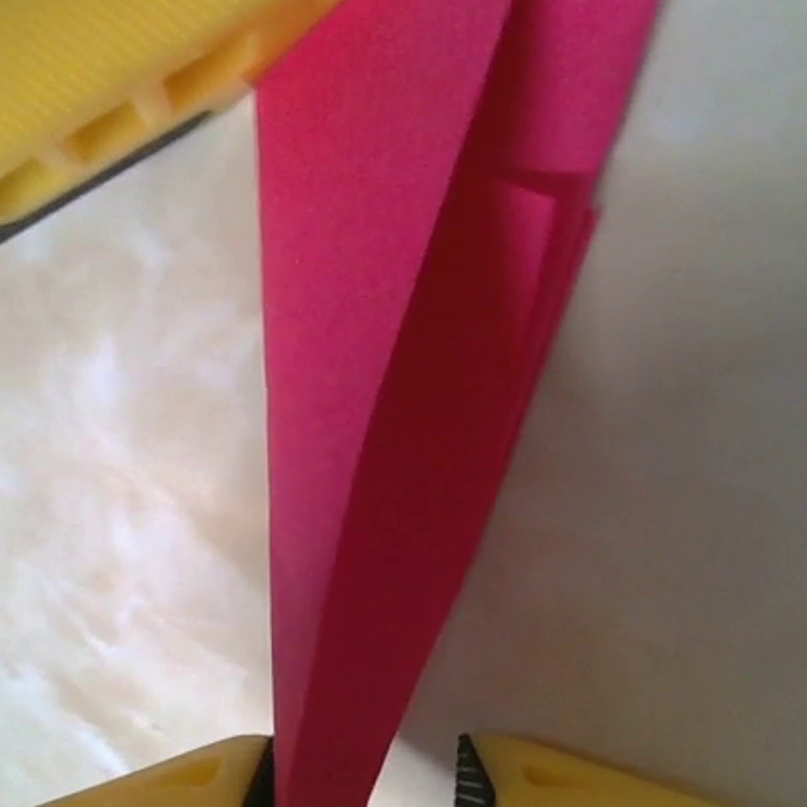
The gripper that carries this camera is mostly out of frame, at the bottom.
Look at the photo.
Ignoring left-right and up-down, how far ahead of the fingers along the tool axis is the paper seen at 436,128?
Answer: 0.013 m
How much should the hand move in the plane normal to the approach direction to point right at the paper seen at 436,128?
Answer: 0.006 m right, then 0.070 m up
